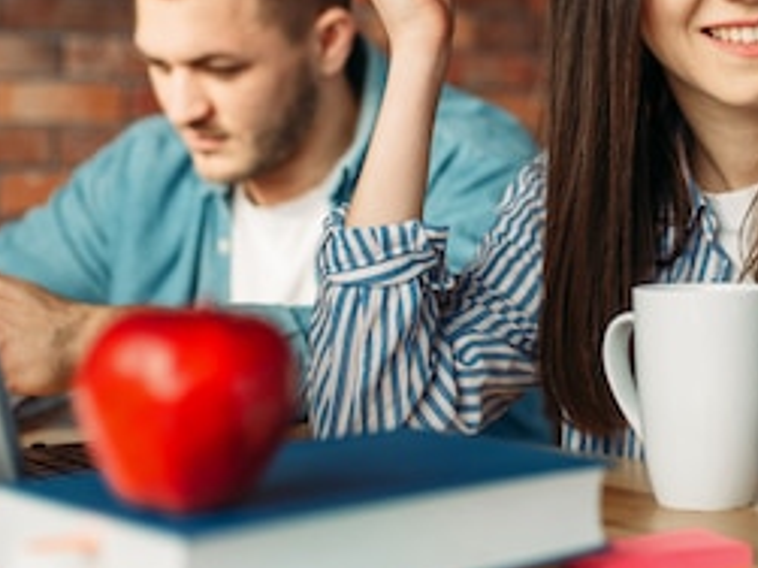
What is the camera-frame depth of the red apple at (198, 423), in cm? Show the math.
Edge pixels: (73, 407), (297, 407)
Physical span across the line of sight ≈ 8.5 cm
Span in pixels = 297 - 73 = 224 px
Focal length ≈ 1720 px
Depth = focal length · physical span / span in pixels = 1720 · 8.5 / 224 = 65.3 cm
